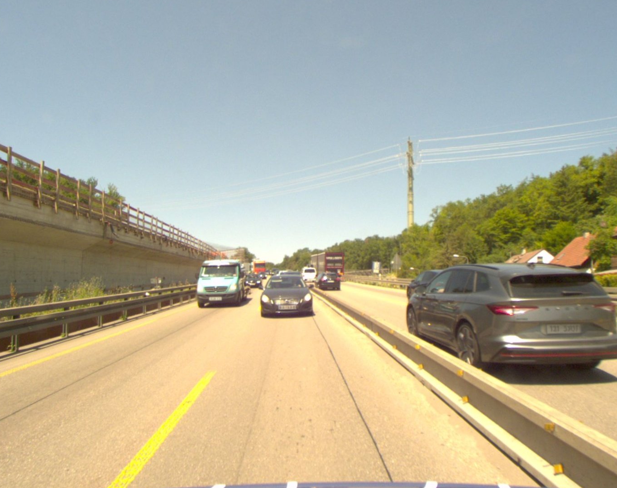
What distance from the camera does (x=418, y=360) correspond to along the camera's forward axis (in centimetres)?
558

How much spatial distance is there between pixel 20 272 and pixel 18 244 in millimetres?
1036

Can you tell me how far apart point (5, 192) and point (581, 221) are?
8925 cm

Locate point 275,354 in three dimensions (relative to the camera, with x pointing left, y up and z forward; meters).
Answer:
(0.71, -2.27, 8.22)

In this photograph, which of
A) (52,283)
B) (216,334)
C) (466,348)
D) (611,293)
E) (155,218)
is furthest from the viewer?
(155,218)

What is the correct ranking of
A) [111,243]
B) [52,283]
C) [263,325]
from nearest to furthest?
[263,325] < [52,283] < [111,243]

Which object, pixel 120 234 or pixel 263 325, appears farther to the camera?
pixel 120 234

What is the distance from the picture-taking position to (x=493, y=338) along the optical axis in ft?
17.0

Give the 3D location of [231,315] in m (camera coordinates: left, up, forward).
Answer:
(3.11, -2.85, 16.01)

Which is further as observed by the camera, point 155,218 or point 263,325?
point 155,218

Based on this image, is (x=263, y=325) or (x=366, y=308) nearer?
(x=263, y=325)

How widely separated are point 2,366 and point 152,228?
20215 millimetres

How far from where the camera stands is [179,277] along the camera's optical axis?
1555 inches

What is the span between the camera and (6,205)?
42.0ft

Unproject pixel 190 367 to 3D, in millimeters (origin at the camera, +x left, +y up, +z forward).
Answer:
(2163, -2240, 7229)

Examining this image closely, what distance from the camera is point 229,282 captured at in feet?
61.9

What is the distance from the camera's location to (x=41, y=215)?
14792 millimetres

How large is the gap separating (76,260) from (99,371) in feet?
46.5

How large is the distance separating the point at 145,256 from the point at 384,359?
2380 centimetres

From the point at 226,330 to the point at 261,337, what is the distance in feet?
5.58

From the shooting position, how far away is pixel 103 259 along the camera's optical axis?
22144 mm

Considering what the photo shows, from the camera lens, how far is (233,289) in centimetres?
1924

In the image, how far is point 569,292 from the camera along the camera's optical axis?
4.27 meters
